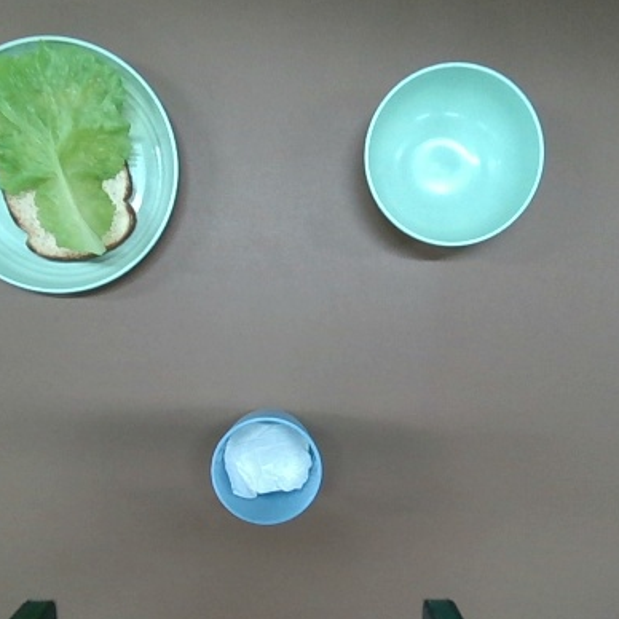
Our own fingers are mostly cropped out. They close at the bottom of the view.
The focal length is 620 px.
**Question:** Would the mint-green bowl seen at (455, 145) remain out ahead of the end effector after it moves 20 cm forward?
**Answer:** Yes.

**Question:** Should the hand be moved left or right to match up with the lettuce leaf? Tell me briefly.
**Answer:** The answer is left.

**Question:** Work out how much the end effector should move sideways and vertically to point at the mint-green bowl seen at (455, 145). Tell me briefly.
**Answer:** Move 15.1 cm to the right and 22.2 cm up.

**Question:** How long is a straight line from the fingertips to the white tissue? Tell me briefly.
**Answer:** The fingertips are 32.0 cm from the white tissue.

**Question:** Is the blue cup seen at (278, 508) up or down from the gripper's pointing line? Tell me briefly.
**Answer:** You'd move down.

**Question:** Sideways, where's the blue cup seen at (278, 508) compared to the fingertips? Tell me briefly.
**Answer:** 0.8 cm to the right, roughly.

